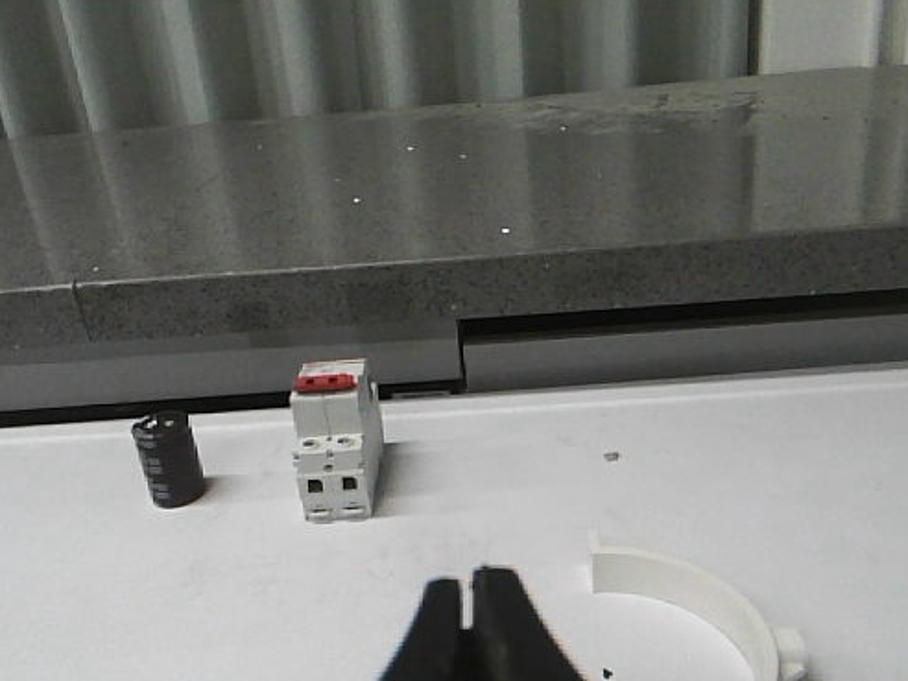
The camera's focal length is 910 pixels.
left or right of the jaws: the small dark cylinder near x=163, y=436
left

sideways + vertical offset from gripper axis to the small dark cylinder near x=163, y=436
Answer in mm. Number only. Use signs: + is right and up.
-164, -118

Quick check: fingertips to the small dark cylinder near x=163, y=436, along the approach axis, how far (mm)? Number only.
343

